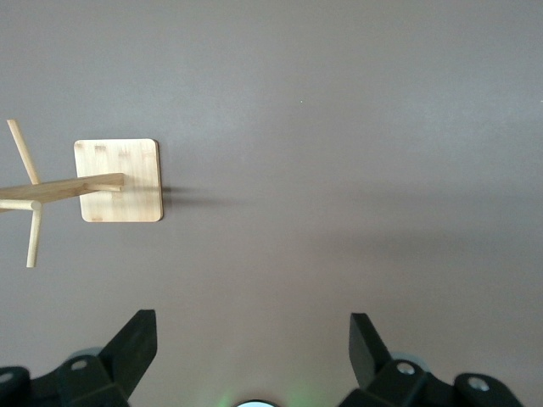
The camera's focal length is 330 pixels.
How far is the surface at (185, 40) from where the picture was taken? 59.3 centimetres
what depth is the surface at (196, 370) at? 70.8 centimetres
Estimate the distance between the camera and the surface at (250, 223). 64.8 centimetres
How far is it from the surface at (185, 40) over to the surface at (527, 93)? 62.6 centimetres
